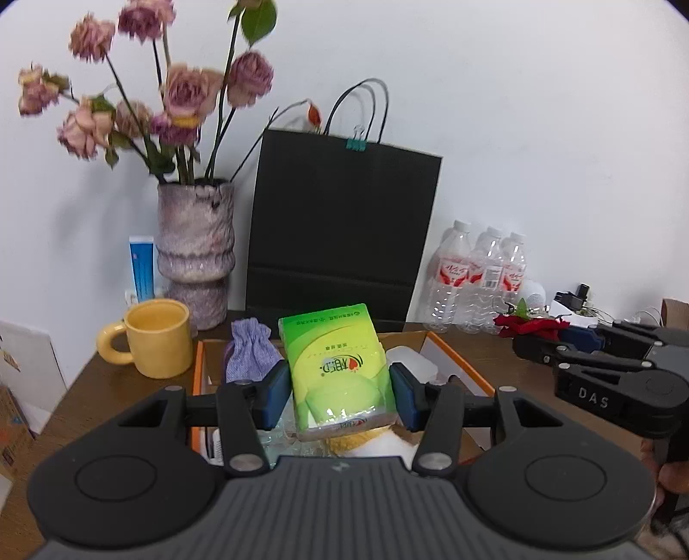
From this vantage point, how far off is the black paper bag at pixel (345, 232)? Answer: The depth is 44.9 centimetres.
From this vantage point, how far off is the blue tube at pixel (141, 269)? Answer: The depth is 46.2 centimetres.
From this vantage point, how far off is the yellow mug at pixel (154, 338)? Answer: The depth is 35.2 centimetres.
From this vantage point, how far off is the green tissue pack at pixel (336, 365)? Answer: The depth is 14.6 centimetres.
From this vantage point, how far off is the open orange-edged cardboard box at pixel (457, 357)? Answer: The depth is 41.3 centimetres.
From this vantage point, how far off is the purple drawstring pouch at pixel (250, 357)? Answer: The depth is 34.8 centimetres.
